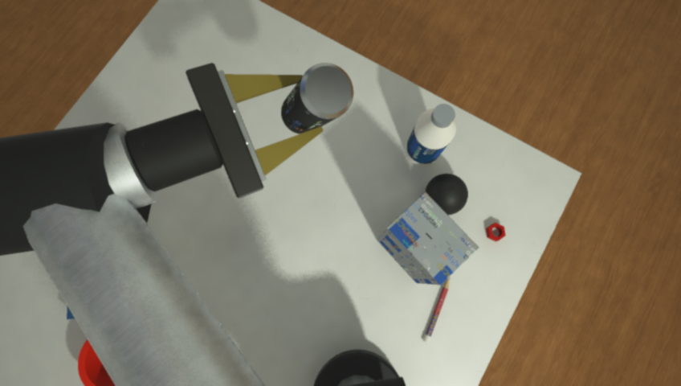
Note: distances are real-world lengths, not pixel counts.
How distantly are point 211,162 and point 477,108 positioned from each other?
125.5cm

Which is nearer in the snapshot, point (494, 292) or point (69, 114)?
point (494, 292)

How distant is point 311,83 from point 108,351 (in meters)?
0.27

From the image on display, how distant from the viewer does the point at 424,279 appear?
0.52 m

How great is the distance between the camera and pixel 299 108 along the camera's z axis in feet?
1.25

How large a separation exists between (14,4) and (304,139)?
182.6 centimetres

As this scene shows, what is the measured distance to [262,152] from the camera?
15.92 inches

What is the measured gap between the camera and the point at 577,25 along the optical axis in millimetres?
1492

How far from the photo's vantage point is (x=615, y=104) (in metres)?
1.42

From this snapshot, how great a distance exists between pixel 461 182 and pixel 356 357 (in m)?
0.31

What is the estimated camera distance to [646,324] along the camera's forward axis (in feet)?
4.11

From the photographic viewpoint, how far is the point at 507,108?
142.1 cm

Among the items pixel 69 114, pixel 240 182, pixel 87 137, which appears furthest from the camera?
pixel 69 114

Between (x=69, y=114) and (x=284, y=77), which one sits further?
(x=69, y=114)

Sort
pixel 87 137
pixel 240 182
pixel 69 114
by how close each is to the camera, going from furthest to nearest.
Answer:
pixel 69 114
pixel 240 182
pixel 87 137

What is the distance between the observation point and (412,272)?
0.56 metres

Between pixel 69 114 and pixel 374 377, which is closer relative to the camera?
pixel 374 377

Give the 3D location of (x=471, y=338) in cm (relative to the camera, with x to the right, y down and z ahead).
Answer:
(20.4, 22.7, 59.7)

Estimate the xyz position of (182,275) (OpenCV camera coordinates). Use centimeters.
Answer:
(-13.5, 7.1, 32.9)

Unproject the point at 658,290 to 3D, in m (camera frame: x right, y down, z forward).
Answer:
(1.057, 0.325, 1.276)

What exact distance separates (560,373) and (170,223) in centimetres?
126.1

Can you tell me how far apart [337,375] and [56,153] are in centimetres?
44.5

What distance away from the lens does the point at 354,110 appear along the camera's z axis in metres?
0.68
